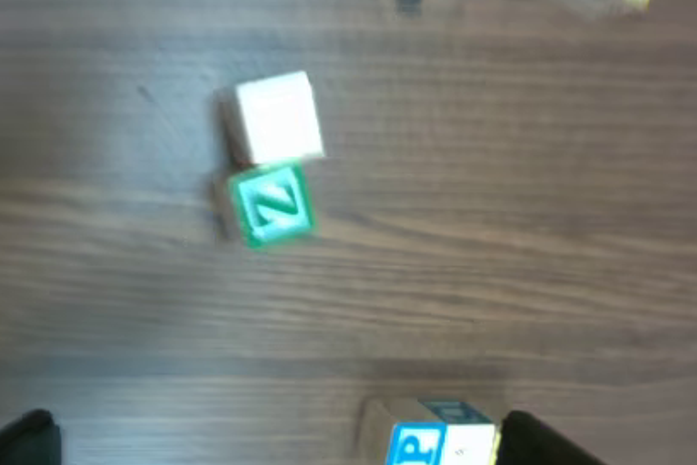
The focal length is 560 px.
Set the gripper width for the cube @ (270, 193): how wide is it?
Roughly 3.0 cm

